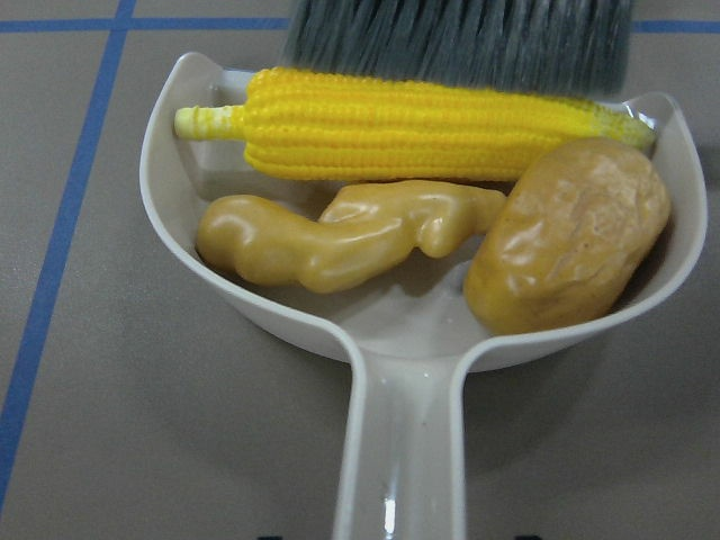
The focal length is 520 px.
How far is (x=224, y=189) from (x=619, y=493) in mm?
210

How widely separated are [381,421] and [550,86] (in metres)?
0.155

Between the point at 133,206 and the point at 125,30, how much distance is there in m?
0.123

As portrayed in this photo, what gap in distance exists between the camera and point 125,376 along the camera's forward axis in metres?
0.214

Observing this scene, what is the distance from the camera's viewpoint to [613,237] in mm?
182

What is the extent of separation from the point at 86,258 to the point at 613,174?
22.3 centimetres

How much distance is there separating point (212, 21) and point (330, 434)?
0.800ft

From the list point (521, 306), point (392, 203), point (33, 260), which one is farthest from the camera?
point (33, 260)

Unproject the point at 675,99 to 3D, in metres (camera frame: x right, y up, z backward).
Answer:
(0.169, 0.093, -0.280)

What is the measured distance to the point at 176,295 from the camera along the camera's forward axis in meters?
0.229

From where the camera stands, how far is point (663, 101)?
0.843 ft

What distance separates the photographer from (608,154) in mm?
193

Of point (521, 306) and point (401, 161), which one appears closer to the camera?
point (521, 306)

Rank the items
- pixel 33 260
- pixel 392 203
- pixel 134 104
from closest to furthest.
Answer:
1. pixel 392 203
2. pixel 33 260
3. pixel 134 104

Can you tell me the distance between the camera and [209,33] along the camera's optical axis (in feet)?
0.987

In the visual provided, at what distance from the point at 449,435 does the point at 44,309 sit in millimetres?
185

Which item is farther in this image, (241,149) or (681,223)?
(241,149)

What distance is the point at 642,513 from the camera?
192mm

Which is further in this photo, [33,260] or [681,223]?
[33,260]

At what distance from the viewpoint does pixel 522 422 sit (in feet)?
0.676

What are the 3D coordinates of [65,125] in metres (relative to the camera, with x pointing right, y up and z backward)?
(-0.153, 0.077, -0.271)

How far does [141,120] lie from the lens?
27.2cm

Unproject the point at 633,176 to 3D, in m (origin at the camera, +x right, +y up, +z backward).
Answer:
(0.099, 0.035, -0.190)
